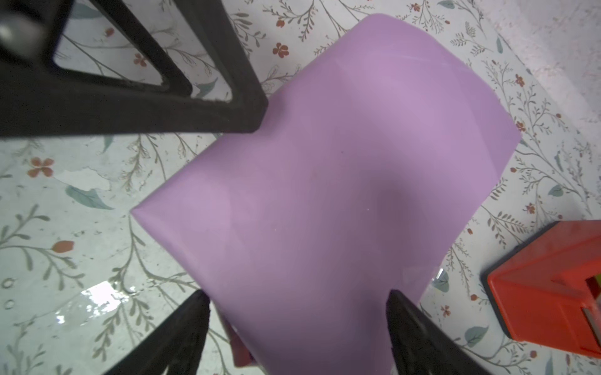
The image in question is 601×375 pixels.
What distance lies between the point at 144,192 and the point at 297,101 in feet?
0.430

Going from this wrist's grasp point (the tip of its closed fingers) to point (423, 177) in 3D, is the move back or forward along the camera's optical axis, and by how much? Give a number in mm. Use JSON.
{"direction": "forward", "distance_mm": 31}

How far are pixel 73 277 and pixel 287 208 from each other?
0.153 meters

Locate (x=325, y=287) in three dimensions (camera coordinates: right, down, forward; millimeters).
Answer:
(13, 47, 100)

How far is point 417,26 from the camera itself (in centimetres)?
27.7

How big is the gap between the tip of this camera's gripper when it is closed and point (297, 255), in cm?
1.9

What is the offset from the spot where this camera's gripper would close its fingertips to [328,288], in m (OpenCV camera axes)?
(0.015, -0.003, 0.006)

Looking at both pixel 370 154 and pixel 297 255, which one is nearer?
pixel 297 255

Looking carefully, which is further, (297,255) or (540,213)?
(540,213)

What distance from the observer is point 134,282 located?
144 mm

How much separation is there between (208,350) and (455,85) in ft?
0.795

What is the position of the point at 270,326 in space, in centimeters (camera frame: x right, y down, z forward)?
(-1.2, 5.9, 9.2)

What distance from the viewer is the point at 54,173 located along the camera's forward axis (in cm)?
14.5

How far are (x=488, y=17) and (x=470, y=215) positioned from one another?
0.418m

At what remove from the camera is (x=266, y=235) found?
0.320ft

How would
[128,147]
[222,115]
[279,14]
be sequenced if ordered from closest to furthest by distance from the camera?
1. [222,115]
2. [128,147]
3. [279,14]

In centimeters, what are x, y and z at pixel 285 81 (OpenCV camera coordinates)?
(-1.3, -9.4, 20.8)

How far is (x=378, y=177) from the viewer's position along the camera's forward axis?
0.119 metres

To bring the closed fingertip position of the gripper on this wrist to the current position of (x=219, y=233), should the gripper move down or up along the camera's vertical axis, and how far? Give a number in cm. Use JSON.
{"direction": "up", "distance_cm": 2.9}

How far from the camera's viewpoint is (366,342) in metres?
0.100

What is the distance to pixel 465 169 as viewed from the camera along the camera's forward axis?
133mm

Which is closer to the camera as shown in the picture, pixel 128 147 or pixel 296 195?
pixel 296 195

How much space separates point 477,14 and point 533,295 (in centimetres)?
36.5

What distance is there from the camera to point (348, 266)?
105mm

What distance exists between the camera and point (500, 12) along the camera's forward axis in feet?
1.128

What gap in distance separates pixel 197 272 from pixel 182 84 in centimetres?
11.0

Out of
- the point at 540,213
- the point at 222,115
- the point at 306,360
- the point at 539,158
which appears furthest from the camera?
the point at 539,158
